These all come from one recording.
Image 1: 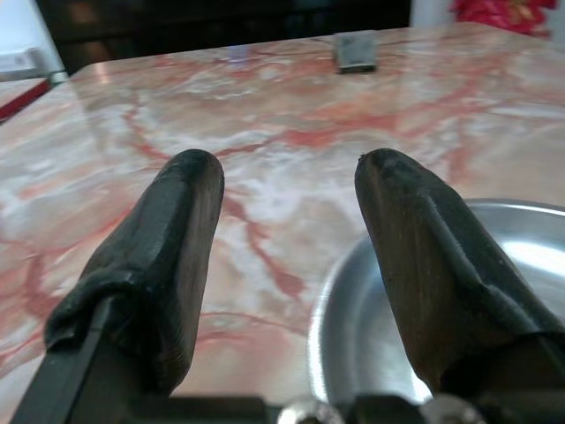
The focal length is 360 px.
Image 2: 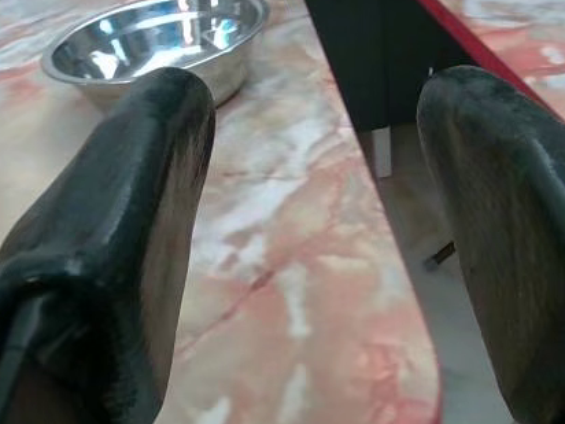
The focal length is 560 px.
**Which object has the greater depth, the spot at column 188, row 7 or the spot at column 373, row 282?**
the spot at column 188, row 7

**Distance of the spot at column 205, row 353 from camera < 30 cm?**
yes

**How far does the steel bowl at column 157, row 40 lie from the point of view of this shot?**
approximately 38.7 cm

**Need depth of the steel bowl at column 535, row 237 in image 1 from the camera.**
approximately 19.6 cm

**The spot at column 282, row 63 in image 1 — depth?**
approximately 62.8 cm

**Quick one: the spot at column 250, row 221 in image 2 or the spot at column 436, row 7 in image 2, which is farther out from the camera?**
the spot at column 436, row 7 in image 2

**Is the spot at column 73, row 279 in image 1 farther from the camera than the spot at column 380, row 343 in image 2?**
yes

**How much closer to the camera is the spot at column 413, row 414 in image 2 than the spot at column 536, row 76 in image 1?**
28.6 cm

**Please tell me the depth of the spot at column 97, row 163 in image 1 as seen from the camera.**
approximately 37.7 cm

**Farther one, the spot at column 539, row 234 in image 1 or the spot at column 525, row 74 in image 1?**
the spot at column 525, row 74 in image 1

